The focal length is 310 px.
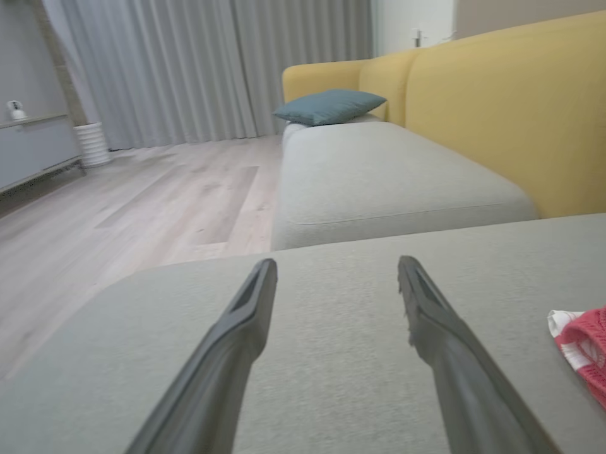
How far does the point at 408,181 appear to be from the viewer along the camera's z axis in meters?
0.663

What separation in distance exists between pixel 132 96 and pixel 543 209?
401.3 centimetres

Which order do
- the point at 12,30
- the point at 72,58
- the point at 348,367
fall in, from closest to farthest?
the point at 348,367 < the point at 12,30 < the point at 72,58

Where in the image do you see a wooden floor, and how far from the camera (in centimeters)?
(90, 215), 180.6 centimeters

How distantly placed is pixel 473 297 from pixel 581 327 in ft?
0.319

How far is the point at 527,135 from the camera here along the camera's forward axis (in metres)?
0.653

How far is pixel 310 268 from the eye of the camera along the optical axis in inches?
15.00

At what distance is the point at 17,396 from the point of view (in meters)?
0.276

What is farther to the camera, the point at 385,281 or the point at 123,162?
the point at 123,162

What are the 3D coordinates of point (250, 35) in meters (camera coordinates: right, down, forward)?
(-0.540, -1.990, 3.314)

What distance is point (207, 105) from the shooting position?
3573mm

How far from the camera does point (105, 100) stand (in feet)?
11.685

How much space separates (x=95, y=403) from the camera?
0.819ft

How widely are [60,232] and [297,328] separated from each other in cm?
180.6

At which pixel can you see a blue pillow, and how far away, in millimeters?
(330,103), 1645 millimeters

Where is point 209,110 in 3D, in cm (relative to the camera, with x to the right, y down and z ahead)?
(-102.6, -129.6, 359.5)

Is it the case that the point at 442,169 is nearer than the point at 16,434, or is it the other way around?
the point at 16,434

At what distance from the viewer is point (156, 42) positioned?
10.937 ft

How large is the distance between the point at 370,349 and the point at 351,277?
0.108 m
